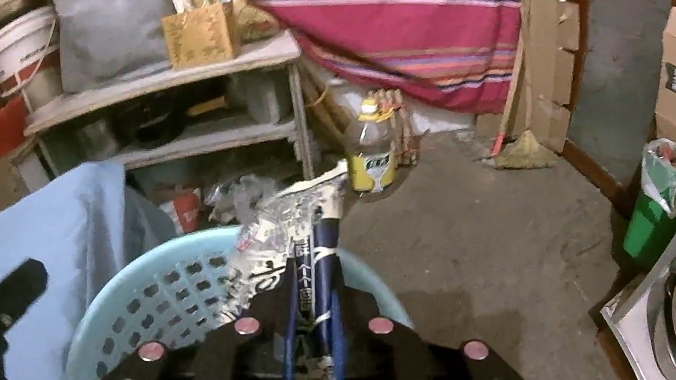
is the bottle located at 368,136 too wide for a gripper opening of 4 in? yes
Measured from the camera, is the pale blue laundry-style basket located at 165,296 farther or closer than the bottle? closer
Where the pale blue laundry-style basket located at 165,296 is the reference, is the bottle right or left of it in the photo? right
